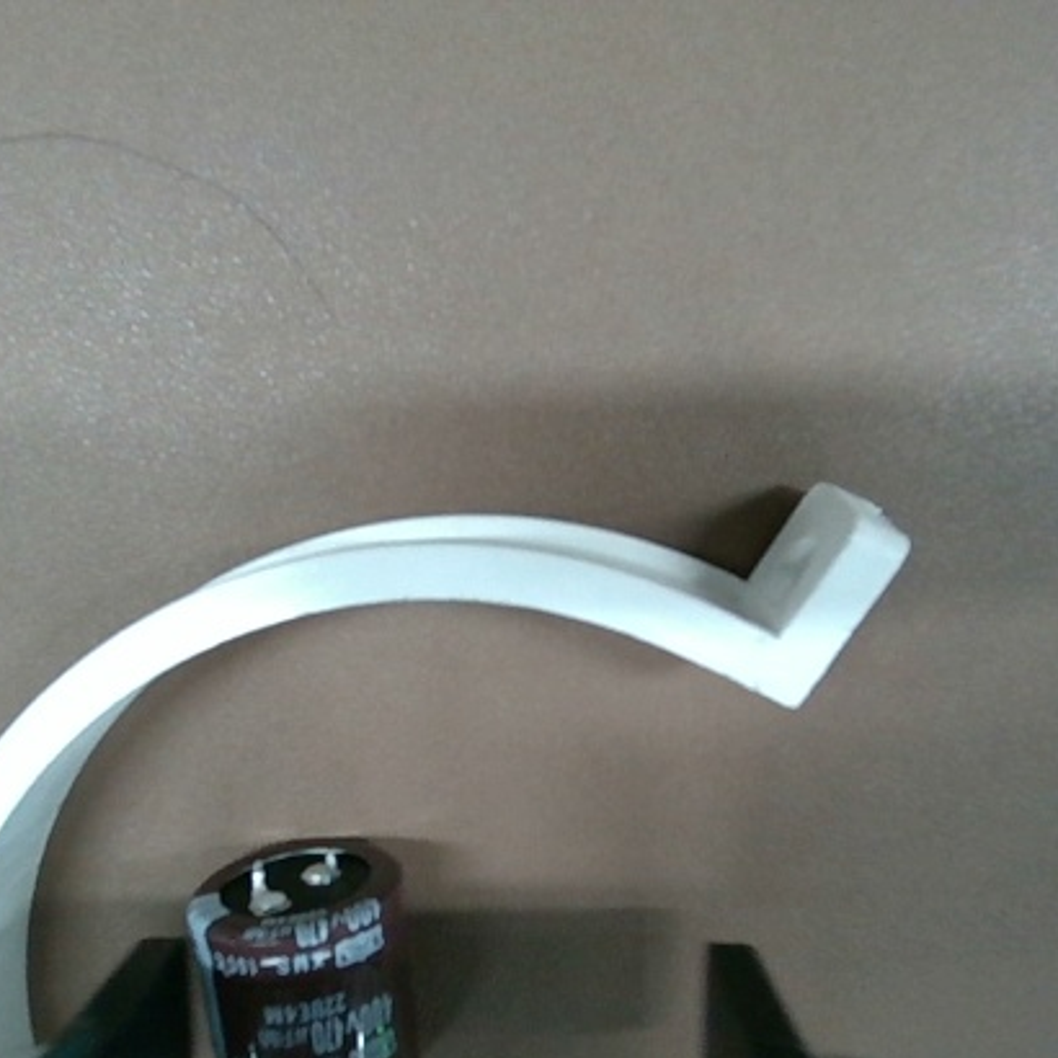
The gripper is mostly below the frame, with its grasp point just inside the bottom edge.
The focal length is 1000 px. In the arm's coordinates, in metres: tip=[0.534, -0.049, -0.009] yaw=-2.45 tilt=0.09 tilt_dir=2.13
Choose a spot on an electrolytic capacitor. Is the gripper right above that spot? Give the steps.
Electrolytic capacitor: at (313, 1036)
Going straight down, the gripper lands at: (446, 1008)
Error right in the picture ≈ -0.015 m
Error up in the picture ≈ 0.013 m, after correcting for the viewing angle (in raw pixels, the point is below the landing spot)
Picture right, in the arm's axes = (cos(yaw), sin(yaw)) = (cos(-2.45), sin(-2.45)) = (-0.770, -0.638)
Picture up, in the arm's axes = (-sin(yaw), cos(yaw)) = (0.638, -0.770)
Move = error right × picture right + error up × picture up = -0.015 × (-0.770, -0.638) + 0.013 × (0.638, -0.770) = (0.020, 0.000) m
New position = tip + move = (0.534, -0.049) + (0.020, 0.000) = (0.554, -0.049) m
Distance to move = √(0.020² + 0.000²) = 0.02000 m
Lined up (within 0.02 m)? 0.02000 ≥ 0.02, so no
